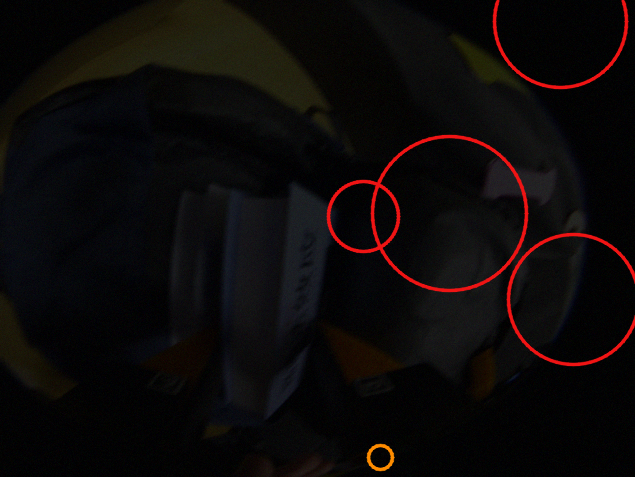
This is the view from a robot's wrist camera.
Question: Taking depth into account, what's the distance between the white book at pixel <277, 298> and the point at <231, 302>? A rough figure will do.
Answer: 24 millimetres

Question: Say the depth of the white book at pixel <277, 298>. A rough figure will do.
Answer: 82 millimetres

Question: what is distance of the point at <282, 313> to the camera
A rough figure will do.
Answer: 85 millimetres

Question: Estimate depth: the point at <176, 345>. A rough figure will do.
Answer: 79 millimetres

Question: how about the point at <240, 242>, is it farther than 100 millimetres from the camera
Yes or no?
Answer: No

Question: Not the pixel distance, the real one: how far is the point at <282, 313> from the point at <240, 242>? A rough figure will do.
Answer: 40 millimetres

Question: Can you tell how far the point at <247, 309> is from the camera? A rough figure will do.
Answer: 85 millimetres

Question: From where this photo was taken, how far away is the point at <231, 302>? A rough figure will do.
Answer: 87 millimetres

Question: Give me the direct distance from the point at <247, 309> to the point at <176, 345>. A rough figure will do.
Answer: 50 millimetres

